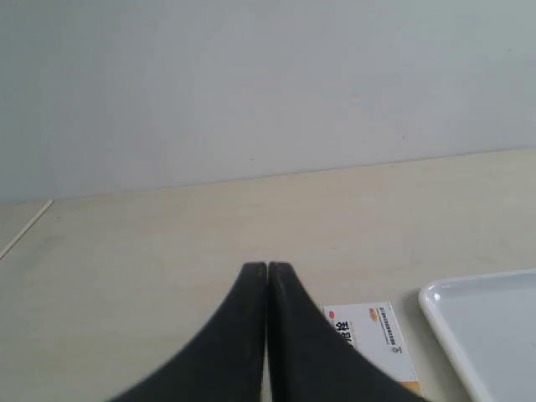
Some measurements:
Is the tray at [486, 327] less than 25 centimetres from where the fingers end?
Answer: No
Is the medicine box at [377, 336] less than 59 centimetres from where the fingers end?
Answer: Yes
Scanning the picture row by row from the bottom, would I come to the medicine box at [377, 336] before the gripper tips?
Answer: Yes
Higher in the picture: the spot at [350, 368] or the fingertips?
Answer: The fingertips
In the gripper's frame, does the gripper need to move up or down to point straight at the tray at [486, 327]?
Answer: Down
